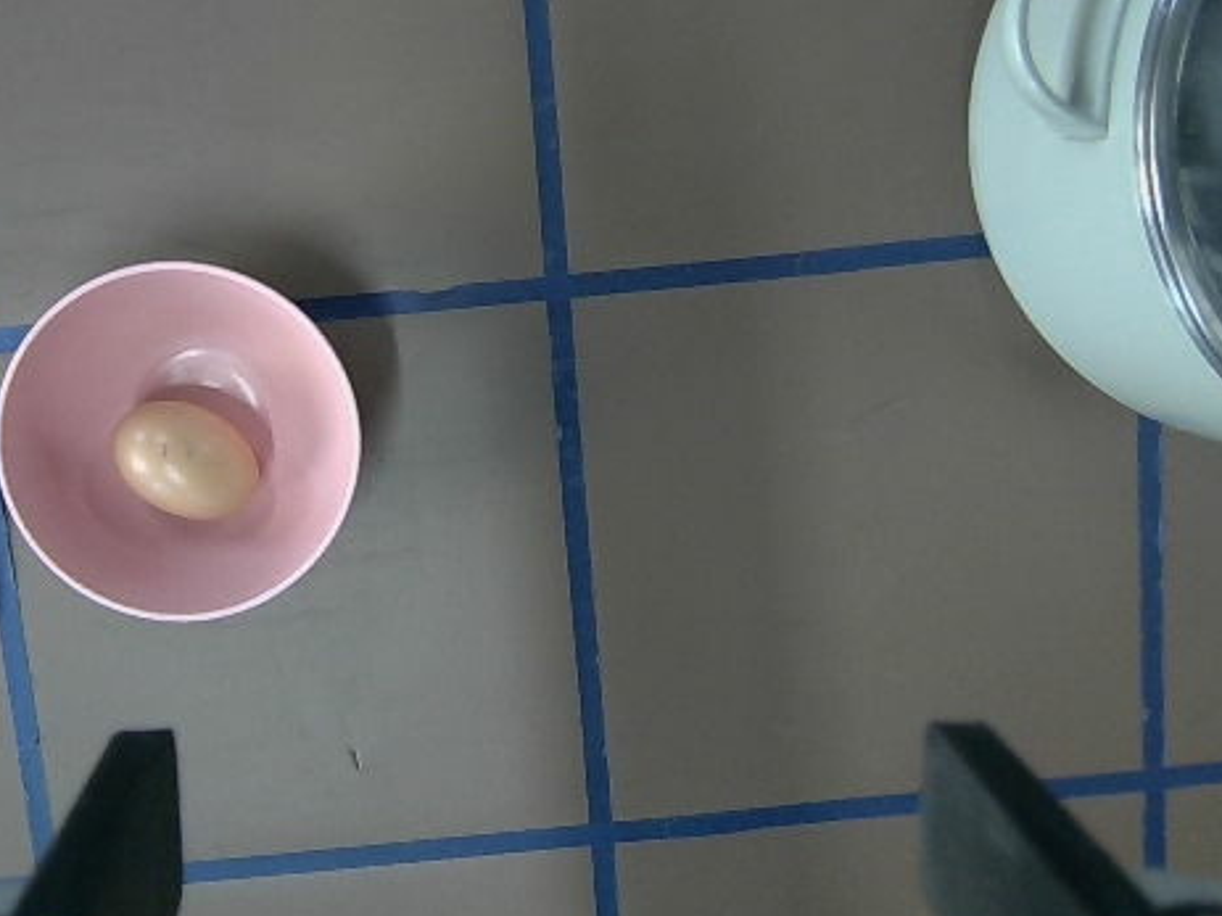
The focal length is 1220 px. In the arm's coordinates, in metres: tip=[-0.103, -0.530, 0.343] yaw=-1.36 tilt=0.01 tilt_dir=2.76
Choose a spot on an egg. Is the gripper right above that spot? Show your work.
Egg: at (180, 452)
Where the gripper would land: (483, 363)
Error right in the image ≈ -0.118 m
Error up in the image ≈ -0.029 m
Image right, in the arm's axes = (cos(yaw), sin(yaw)) = (cos(-1.36), sin(-1.36)) = (0.209, -0.978)
Image up, in the arm's axes = (-sin(yaw), cos(yaw)) = (0.978, 0.209)
Move = error right * image right + error up * image up = -0.118 * (0.209, -0.978) + (-0.029) * (0.978, 0.209) = (-0.053, 0.109) m
Target = tip + move = (-0.103, -0.530) + (-0.053, 0.109) = (-0.156, -0.421) m
Length of the move = sqrt((-0.053)^2 + 0.109^2) = 0.121 m
Lined up (within 0.02 m)? 0.121 >= 0.02, so no
